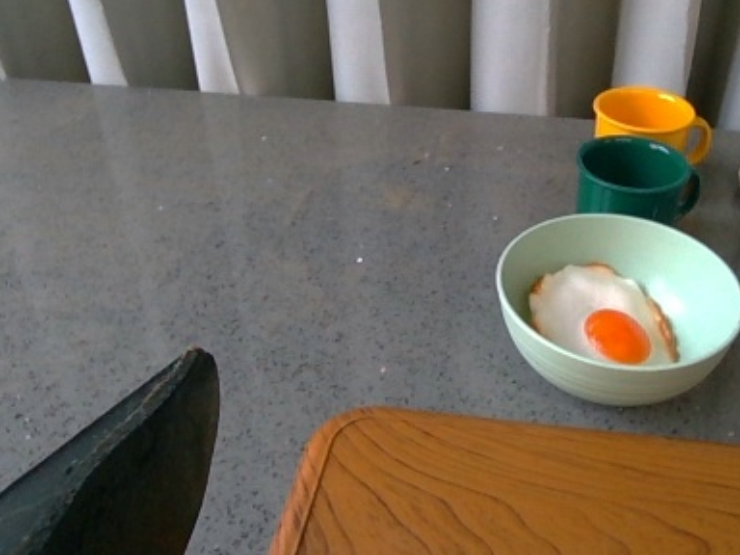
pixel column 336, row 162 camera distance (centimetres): 62.6
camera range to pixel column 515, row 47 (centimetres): 64.0
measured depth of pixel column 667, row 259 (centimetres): 43.1
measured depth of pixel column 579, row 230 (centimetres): 44.6
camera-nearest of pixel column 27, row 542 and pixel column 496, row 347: pixel column 27, row 542
